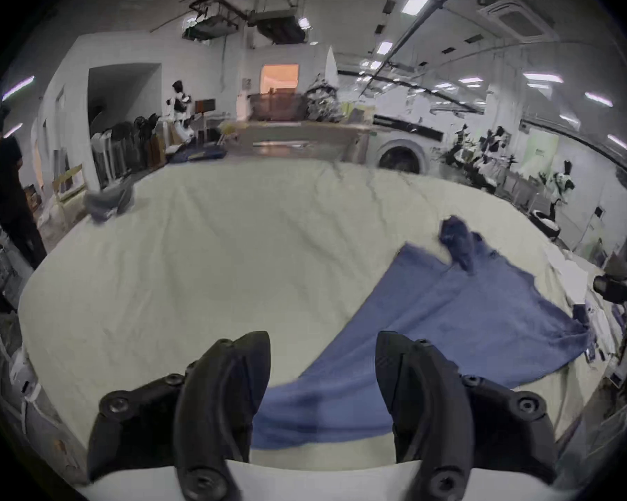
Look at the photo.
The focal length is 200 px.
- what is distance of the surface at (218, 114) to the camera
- 4.19m
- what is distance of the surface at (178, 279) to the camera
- 0.27m
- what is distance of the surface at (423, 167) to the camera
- 1.32m
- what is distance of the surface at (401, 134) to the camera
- 1.18m
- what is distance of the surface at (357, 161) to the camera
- 1.39m
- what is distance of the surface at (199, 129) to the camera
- 4.06m
